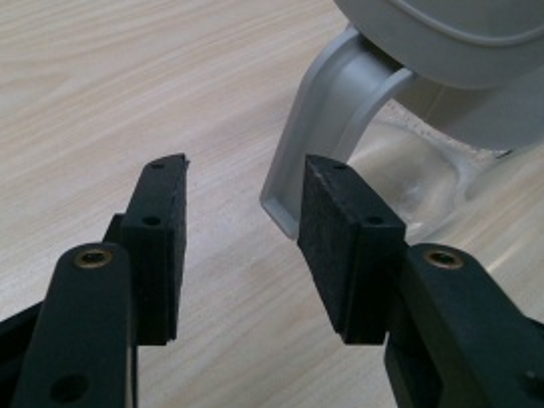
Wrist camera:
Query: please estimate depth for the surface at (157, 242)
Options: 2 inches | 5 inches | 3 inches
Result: 3 inches
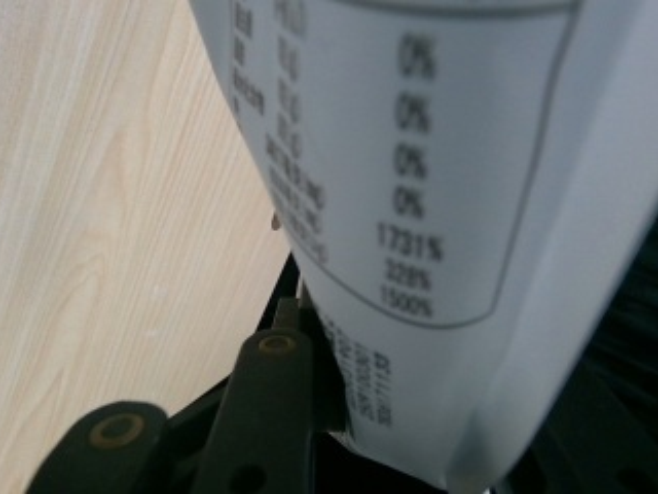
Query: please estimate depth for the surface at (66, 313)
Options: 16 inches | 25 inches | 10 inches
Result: 10 inches
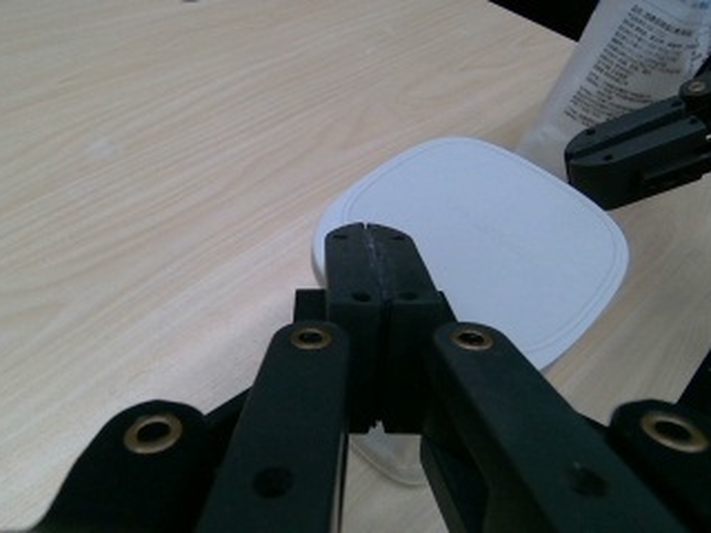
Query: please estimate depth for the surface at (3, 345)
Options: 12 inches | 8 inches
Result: 8 inches
